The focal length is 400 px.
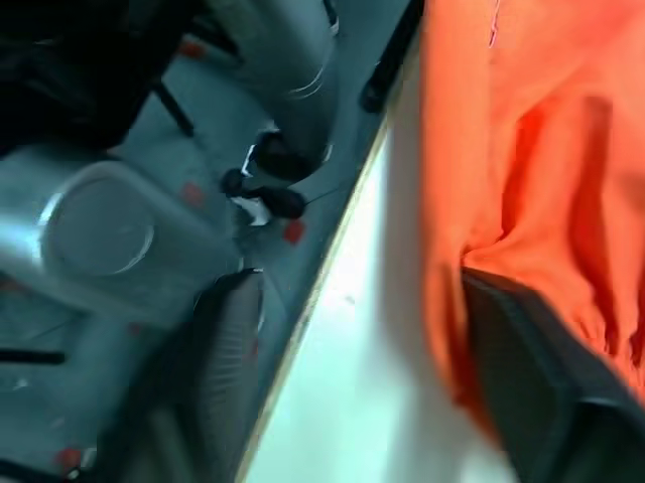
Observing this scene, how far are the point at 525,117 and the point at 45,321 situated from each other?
1.01 metres

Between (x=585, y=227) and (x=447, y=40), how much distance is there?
0.204ft

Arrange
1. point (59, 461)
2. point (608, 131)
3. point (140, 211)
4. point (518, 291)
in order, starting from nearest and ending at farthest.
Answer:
point (518, 291), point (608, 131), point (140, 211), point (59, 461)

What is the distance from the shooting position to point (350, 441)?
0.330ft

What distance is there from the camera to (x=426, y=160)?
0.10m

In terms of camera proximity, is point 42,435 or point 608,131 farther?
point 42,435

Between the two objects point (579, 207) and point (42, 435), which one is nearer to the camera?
point (579, 207)

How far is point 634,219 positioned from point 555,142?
0.096 ft

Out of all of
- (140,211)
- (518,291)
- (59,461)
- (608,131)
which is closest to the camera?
(518,291)

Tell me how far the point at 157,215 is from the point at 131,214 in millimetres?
21

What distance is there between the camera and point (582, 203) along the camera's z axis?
10.8 centimetres

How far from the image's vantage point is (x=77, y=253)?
22.1 centimetres

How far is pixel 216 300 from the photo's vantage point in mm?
80

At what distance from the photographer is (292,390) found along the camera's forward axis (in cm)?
10.2

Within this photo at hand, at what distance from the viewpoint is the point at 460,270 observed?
0.305ft

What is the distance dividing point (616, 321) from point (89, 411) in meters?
1.00

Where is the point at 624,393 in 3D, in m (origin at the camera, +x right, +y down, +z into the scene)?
(0.046, 0.023, 0.059)

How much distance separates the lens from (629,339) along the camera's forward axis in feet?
0.34

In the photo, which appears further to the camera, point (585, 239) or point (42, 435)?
point (42, 435)

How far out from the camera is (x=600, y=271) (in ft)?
0.34

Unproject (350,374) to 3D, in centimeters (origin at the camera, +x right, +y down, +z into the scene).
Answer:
(0.9, 3.5, 10.3)

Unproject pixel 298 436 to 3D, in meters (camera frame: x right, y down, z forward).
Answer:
(-0.005, 0.050, 0.100)

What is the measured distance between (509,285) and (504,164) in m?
0.04
